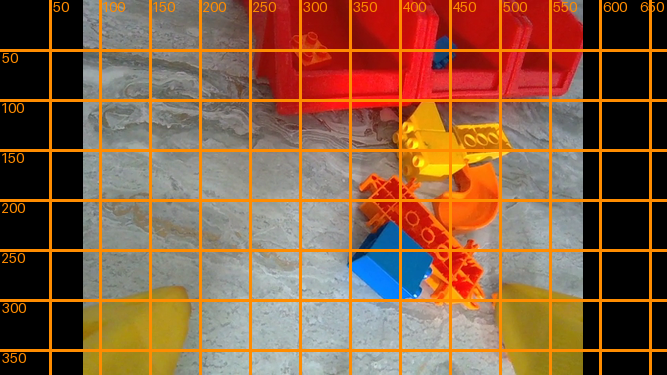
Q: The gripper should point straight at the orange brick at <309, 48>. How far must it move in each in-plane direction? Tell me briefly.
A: 28 mm left and 67 mm up, roughly.
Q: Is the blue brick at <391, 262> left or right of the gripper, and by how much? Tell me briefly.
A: 32 mm right or so.
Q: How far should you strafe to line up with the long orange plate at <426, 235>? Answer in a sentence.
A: It comes to 62 mm right.
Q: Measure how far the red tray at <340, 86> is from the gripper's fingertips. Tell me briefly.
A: approx 170 mm
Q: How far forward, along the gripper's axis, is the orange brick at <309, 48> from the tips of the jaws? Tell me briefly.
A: 229 mm along the approach axis.
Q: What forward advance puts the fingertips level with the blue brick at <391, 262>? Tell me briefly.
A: The blue brick at <391, 262>: 81 mm.
